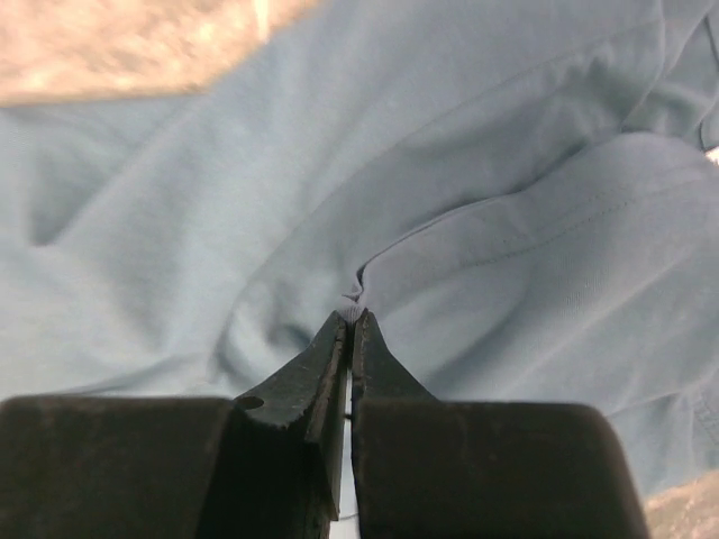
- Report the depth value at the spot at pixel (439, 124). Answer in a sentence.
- The camera is separated from the spot at pixel (439, 124) by 16.5 centimeters.
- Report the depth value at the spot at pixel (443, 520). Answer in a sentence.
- The camera is separated from the spot at pixel (443, 520) by 2.9 centimeters.
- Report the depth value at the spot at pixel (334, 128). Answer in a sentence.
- The camera is separated from the spot at pixel (334, 128) by 16.2 centimeters.
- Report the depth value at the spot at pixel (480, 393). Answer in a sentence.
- The camera is separated from the spot at pixel (480, 393) by 19.0 centimeters.
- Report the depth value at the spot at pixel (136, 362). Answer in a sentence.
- The camera is separated from the spot at pixel (136, 362) by 18.7 centimeters.
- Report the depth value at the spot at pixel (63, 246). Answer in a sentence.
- The camera is separated from the spot at pixel (63, 246) by 16.1 centimeters.
